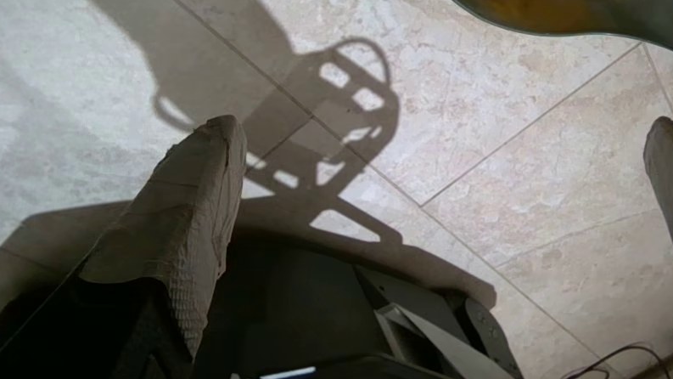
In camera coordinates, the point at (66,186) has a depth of 61.6 centimeters.
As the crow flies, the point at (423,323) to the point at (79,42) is 51.3 centimeters.
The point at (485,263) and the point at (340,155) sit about 35.8 centimeters from each other.
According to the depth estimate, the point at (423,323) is 73.3 centimeters from the camera.
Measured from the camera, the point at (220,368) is 55.8 centimeters away.
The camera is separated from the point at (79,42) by 50.1 centimeters.
